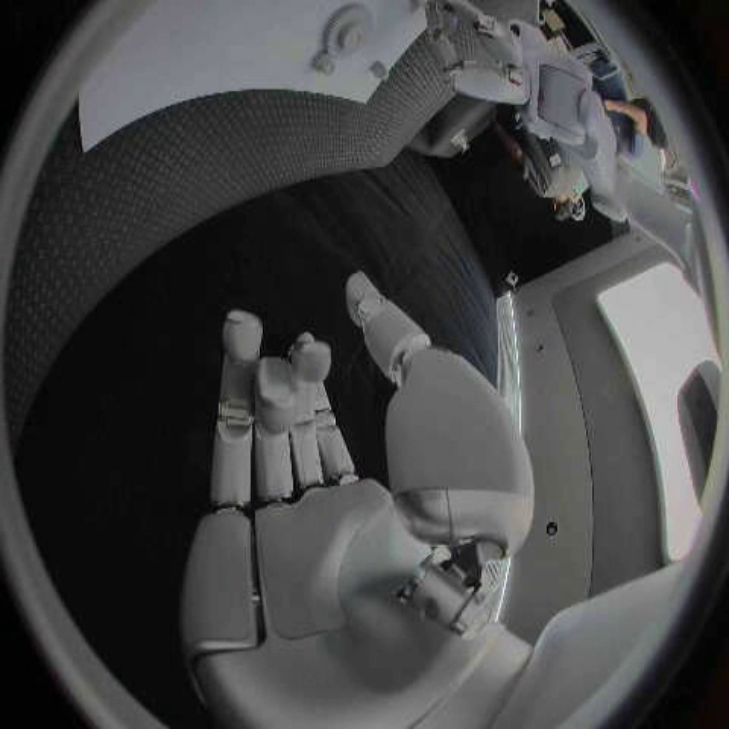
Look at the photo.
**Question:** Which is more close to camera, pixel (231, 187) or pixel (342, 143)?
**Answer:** pixel (231, 187)

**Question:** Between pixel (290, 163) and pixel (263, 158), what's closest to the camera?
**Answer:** pixel (263, 158)

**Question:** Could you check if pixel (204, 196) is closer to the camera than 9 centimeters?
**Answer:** Nope

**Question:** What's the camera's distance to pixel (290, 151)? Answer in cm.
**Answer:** 25.5

